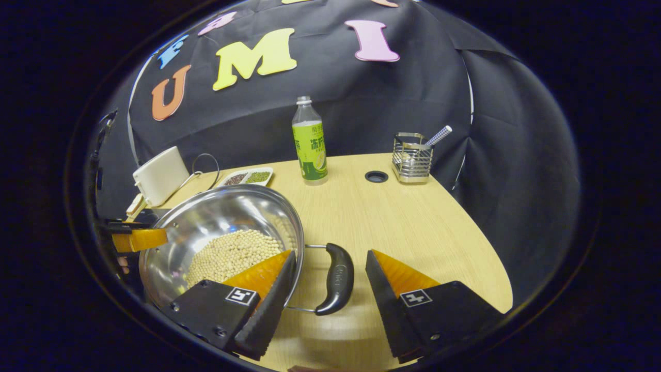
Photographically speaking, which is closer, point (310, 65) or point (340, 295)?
point (340, 295)

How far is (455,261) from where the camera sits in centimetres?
16.0

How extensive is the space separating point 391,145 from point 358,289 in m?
0.59

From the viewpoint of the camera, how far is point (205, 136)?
0.53 m

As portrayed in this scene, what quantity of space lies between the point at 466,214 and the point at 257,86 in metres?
0.75

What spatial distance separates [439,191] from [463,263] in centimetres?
19.2

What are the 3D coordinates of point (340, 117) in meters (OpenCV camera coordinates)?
(0.031, -0.297, 0.545)

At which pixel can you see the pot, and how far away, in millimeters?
(227,217), 237 millimeters

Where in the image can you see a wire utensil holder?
(411, 157)

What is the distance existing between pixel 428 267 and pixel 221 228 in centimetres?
31.9

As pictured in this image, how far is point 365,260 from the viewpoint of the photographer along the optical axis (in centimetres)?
19.2

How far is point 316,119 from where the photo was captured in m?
0.30

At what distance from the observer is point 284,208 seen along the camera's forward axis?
198 mm

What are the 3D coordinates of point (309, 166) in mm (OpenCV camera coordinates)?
(-47, -56, 345)

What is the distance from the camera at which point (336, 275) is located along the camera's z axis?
0.11 m

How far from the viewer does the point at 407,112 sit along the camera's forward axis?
1.709 feet

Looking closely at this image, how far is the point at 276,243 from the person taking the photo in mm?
206

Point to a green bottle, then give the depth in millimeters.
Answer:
(310, 145), 316 millimeters

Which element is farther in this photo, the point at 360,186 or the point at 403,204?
the point at 360,186

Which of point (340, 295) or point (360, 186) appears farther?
point (360, 186)
